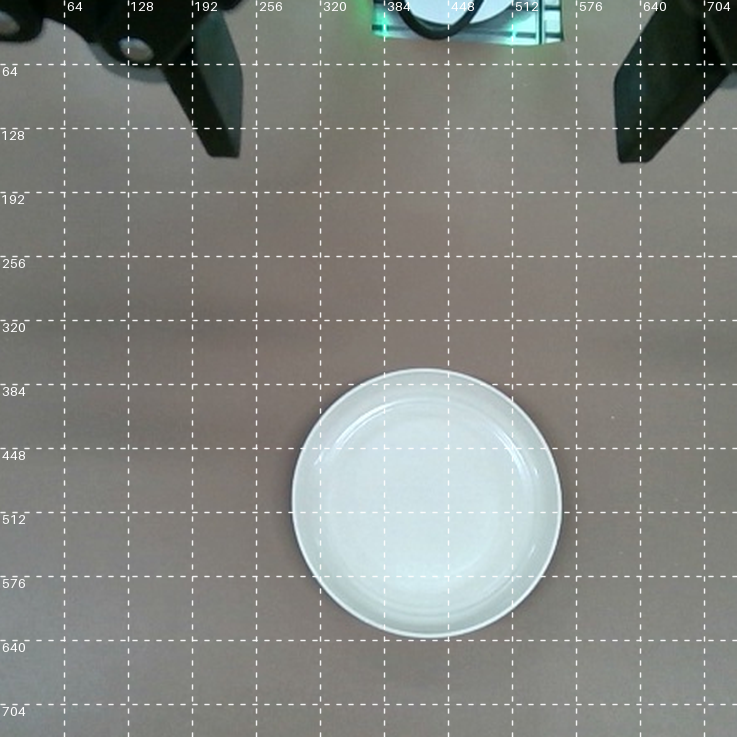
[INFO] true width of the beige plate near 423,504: 19.8 cm
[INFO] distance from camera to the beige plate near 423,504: 48.5 cm
